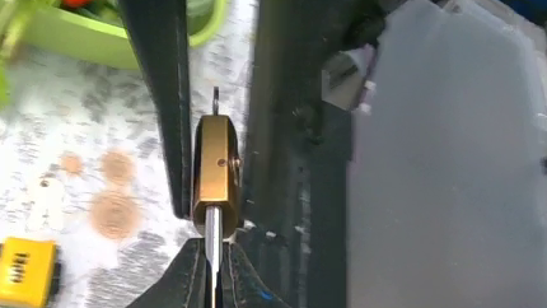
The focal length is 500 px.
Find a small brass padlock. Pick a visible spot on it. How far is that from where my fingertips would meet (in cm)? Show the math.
Where the fingertips would meet: pixel (214, 252), depth ≈ 14.9 cm
Small brass padlock: pixel (27, 281), depth ≈ 32.8 cm
Ahead = object depth - fingertip depth = 32.8 - 14.9 = 17.9 cm
Right of the fingertips ≈ -12.5 cm
Down from the fingertips ≈ 4.1 cm
Total distance = √(ahead² + right² + down²) = √(17.9² + (-12.5)² + 4.1²) = 22.2 cm
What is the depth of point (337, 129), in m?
0.561
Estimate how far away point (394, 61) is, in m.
0.664
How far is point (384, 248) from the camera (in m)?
0.535
